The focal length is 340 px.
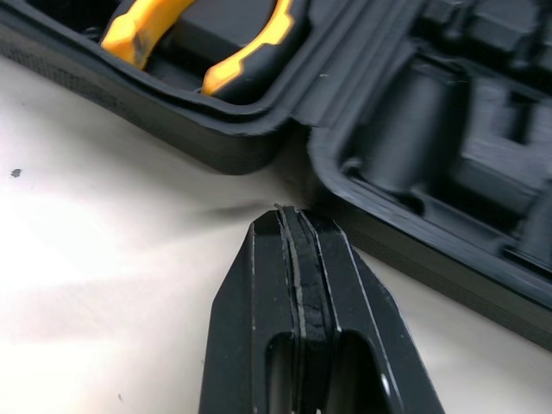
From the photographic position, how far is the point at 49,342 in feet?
0.32

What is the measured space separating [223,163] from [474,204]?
0.08m

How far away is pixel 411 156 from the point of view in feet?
0.35

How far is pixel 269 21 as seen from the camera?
11.1 centimetres

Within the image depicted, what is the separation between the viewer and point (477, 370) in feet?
0.32

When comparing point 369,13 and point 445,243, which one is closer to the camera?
point 445,243

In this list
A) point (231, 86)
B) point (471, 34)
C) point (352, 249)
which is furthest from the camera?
point (471, 34)

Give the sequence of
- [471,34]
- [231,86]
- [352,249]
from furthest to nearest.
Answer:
[471,34]
[231,86]
[352,249]

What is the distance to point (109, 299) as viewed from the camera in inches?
4.00

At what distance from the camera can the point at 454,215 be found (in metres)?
0.10

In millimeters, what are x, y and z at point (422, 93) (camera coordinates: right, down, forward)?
(51, -39, 117)

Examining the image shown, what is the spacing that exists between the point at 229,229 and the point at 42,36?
0.07 m

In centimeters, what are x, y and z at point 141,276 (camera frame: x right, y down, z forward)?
(-4.2, 2.2, 10.4)

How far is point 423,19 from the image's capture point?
12.4 cm

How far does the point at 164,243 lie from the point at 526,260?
0.10m

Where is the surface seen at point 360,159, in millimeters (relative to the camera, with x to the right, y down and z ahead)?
(26, -13, 102)

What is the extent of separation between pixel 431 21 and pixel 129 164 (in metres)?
0.12

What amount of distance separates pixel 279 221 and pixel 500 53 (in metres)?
0.11

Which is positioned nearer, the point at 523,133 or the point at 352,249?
the point at 352,249

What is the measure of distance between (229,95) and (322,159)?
33 mm

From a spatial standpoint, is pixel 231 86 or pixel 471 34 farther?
pixel 471 34

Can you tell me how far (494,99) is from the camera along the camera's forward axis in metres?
0.12

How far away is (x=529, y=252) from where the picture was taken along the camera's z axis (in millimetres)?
92
